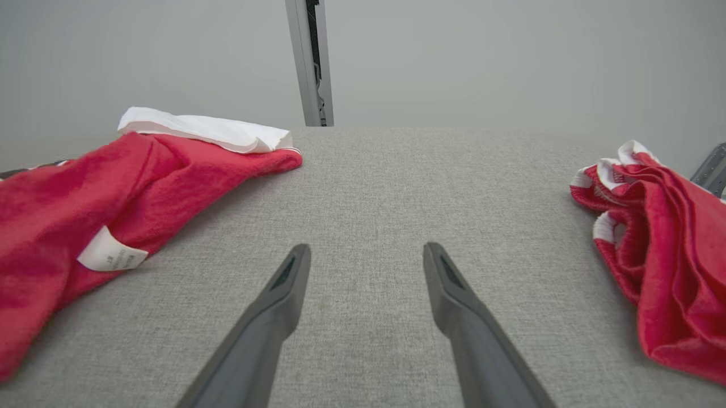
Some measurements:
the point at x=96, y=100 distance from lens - 58.8 cm
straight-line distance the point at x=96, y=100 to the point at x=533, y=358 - 87.4 cm
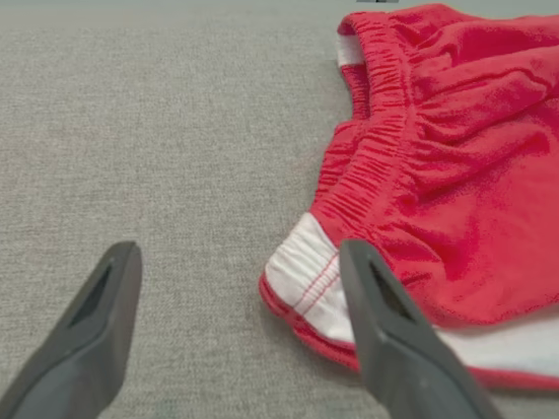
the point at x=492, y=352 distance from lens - 15.5 cm
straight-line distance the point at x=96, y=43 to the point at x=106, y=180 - 14.0 cm
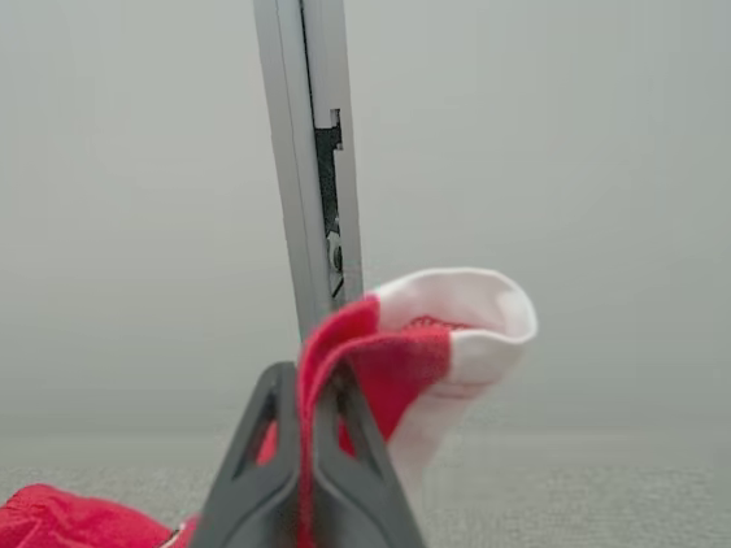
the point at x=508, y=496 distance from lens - 29.8 cm
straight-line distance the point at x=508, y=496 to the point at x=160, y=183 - 40.7 cm
